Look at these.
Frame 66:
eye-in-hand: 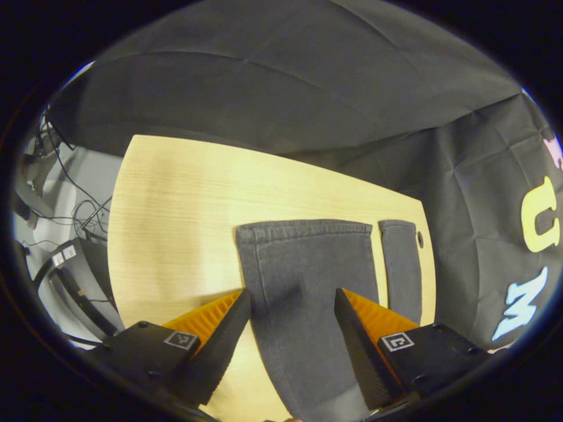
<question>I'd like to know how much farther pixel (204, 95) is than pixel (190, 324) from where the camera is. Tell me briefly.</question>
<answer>49.8 cm behind.</answer>
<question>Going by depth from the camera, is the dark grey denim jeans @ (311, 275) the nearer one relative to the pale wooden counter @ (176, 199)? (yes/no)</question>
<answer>No</answer>
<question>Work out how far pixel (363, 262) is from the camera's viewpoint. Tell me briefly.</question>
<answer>Approximately 30.6 cm.</answer>
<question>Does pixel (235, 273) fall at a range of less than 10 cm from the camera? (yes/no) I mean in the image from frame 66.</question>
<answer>No</answer>
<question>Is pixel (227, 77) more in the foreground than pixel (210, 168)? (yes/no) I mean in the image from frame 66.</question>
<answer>No</answer>
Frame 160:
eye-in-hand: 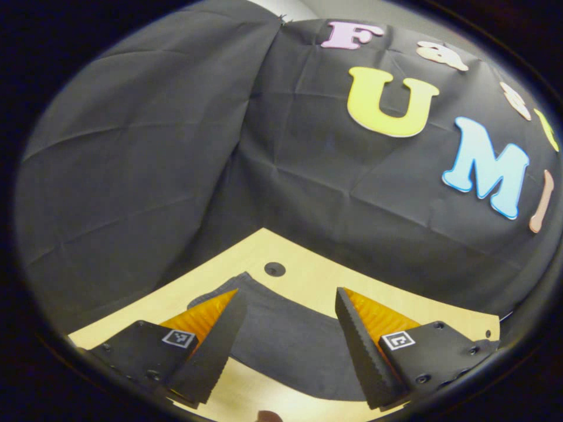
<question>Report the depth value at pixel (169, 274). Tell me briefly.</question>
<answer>Estimated at 111.1 cm.</answer>
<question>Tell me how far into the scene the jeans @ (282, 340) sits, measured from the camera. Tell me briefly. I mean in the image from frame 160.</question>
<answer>Looks like 31.1 cm.</answer>
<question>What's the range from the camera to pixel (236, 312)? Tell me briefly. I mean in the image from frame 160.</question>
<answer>Close to 12.7 cm.</answer>
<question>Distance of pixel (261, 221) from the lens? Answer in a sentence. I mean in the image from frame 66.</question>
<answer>I'd say 22.5 cm.</answer>
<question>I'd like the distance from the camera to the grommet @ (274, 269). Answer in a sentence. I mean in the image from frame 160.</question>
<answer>Its depth is about 54.9 cm.</answer>
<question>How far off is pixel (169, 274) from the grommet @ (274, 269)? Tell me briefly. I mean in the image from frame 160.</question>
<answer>Roughly 101.4 cm.</answer>
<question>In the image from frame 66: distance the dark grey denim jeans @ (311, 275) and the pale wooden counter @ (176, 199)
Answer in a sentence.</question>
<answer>I get 19.5 cm.</answer>
